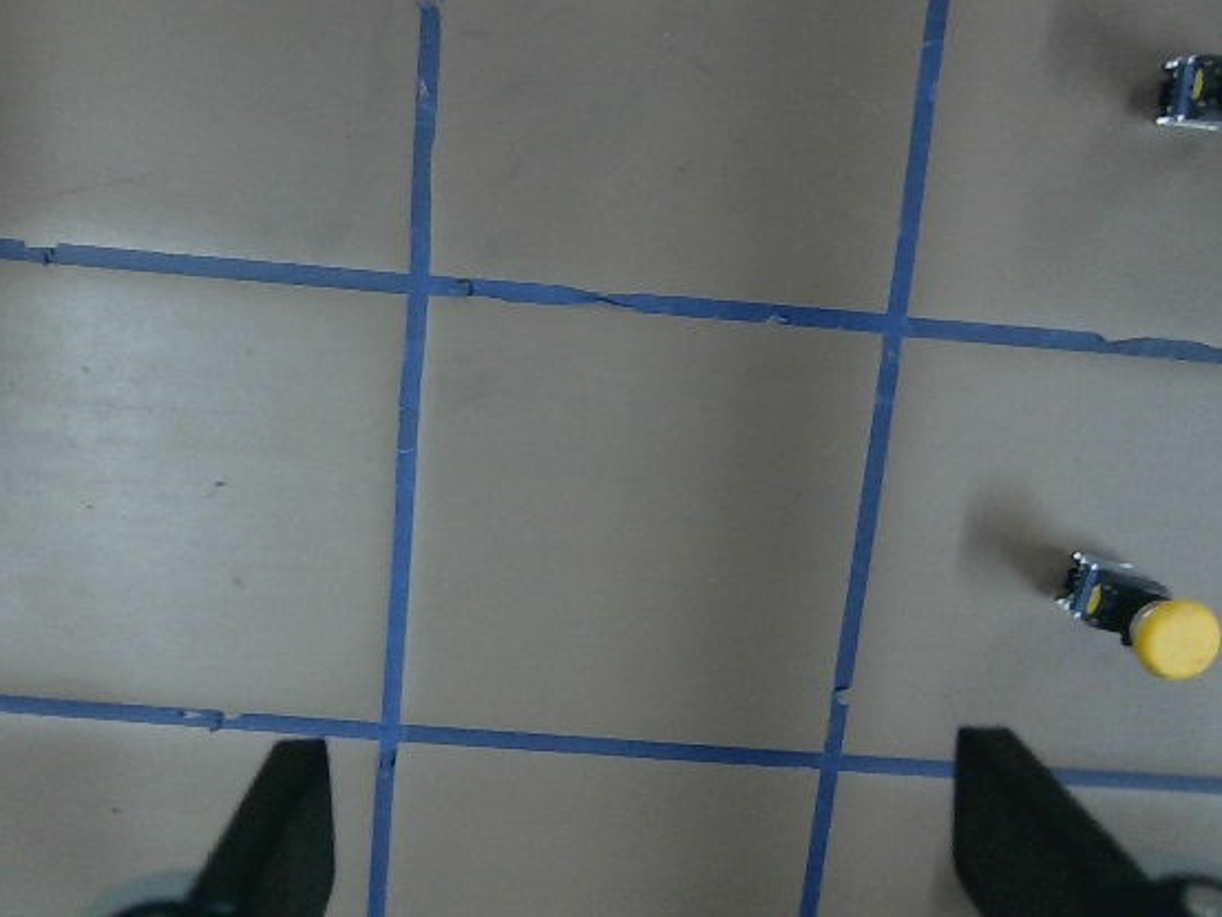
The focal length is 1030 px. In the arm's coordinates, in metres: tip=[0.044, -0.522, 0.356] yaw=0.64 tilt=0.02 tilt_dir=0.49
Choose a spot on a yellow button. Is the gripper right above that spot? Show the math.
Yellow button: pixel (1176, 635)
Going straight down, the gripper lands at: (571, 420)
Offset right in the image ≈ 0.270 m
Offset up in the image ≈ -0.096 m
Image right, in the arm's axes = (cos(yaw), sin(yaw)) = (cos(0.64), sin(0.64)) = (0.802, 0.597)
Image up, in the arm's axes = (-sin(yaw), cos(yaw)) = (-0.597, 0.802)
Move = offset right × image right + offset up × image up = 0.270 × (0.802, 0.597) + (-0.096) × (-0.597, 0.802) = (0.274, 0.084) m
Target = tip + move = (0.044, -0.522) + (0.274, 0.084) = (0.318, -0.438) m
Length of the move = √(0.274² + 0.084²) = 0.287 m
Lined up (within 0.02 m)? 0.287 ≥ 0.02, so no
